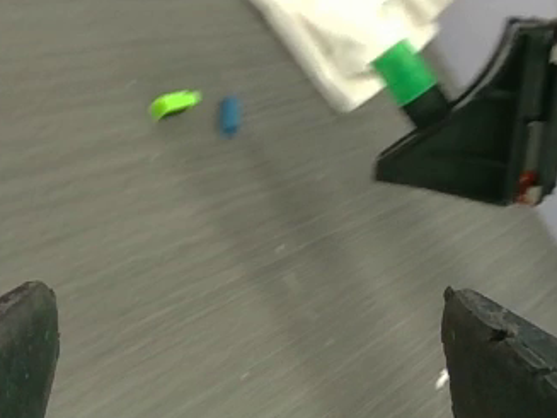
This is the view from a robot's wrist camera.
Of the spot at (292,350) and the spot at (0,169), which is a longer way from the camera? spot at (292,350)
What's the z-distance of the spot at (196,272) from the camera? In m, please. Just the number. 0.462
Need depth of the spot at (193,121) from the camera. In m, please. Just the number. 0.523
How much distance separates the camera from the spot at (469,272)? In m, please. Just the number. 0.651
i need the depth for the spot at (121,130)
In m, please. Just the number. 0.479
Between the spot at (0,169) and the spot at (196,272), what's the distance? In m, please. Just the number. 0.132
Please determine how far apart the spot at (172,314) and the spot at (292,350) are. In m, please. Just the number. 0.090
